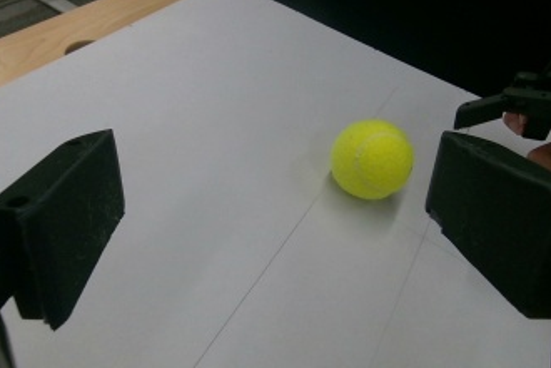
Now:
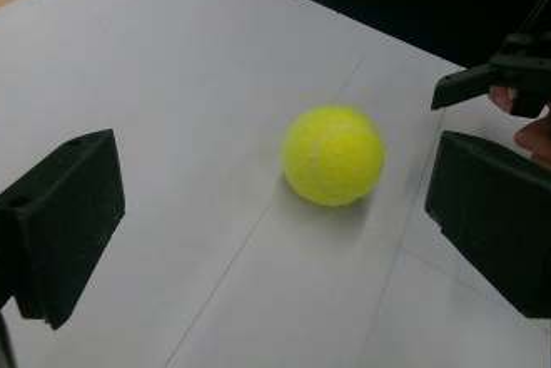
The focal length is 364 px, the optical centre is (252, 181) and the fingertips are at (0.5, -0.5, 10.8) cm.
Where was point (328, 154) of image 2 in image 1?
[370, 155]
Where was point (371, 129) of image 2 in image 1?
[404, 138]
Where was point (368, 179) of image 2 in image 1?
[400, 177]
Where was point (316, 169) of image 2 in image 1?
[359, 166]
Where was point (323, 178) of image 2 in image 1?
[364, 173]
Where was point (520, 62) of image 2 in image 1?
[526, 94]
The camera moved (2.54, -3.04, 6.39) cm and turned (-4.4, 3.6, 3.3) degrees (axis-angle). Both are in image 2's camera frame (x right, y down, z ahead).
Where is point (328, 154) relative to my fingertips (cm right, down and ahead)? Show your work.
Same point in image 1: (370, 155)
Lens distortion: small
Corrected for the turn = (370, 155) rotated by (4.4, -3.6, -3.3) degrees = (344, 121)
Shift in y = 121 - 154 = -33 px
Pixels from centre = 121 - 181 = -60 px
Depth = (focal length · move down - pixels from centre · move ahead) / shift = (364 · (-3.04) - (-60) · 6.39) / (-33) = (-1106.56 - (-383.4)) / (-33) = -723.16 / (-33) = 21.9 cm
Right of the camera = (x - centre x) · depth / focal length = (328 - 252) · 21.9 / 364 = 4.6 cm
Down from the camera = (y - centre y) · depth / focal length = (154 - 181) · 21.9 / 364 = -1.6 cm
From the fingertips = (right, down, depth) - fingertips = (4.6, -1.6, 21.9) - (0.5, -0.5, 10.8) = (4.1, -1.1, 11.1) cm
Between the fingers? no
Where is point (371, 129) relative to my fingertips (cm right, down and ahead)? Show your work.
Same point in image 1: (404, 138)
Lens distortion: small
Corrected for the turn = (404, 138) rotated by (4.4, -3.6, -3.3) degrees = (376, 103)
Shift in y = 103 - 129 = -26 px
Pixels from centre = 103 - 181 = -78 px
Depth = (focal length · move down - pixels from centre · move ahead) / shift = (364 · (-3.04) - (-78) · 6.39) / (-26) = (-1106.56 - (-498.42)) / (-26) = -608.14 / (-26) = 23.4 cm
Right of the camera = (x - centre x) · depth / focal length = (371 - 252) · 23.4 / 364 = 7.6 cm
Down from the camera = (y - centre y) · depth / focal length = (129 - 181) · 23.4 / 364 = -3.3 cm
From the fingertips = (right, down, depth) - fingertips = (7.6, -3.3, 23.4) - (0.5, -0.5, 10.8) = (7.1, -2.8, 12.6) cm
Between the fingers? no
